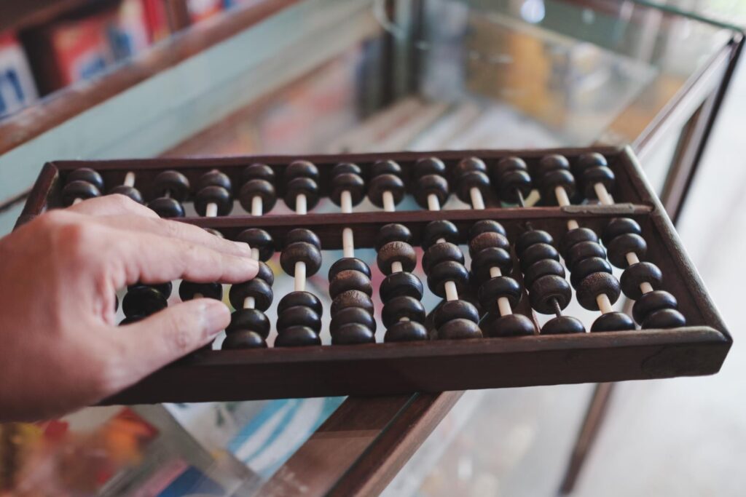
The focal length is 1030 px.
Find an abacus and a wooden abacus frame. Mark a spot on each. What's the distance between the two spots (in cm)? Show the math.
Abacus: at (415, 247), depth ≈ 55.9 cm
Wooden abacus frame: at (431, 355), depth ≈ 46.7 cm
Difference in the image plane ≈ 5.0 cm
Depth difference = 55.9 − 46.7 = 9.2 cm
Straight-line distance = √(difference in the image plane² + depth difference²) = √(5.0² + 9.2²) = 10.5 cm
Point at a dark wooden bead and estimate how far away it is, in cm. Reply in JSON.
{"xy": [506, 325], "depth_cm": 48.4}
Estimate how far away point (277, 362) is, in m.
0.464
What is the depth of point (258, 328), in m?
0.491
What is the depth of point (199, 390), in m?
0.478
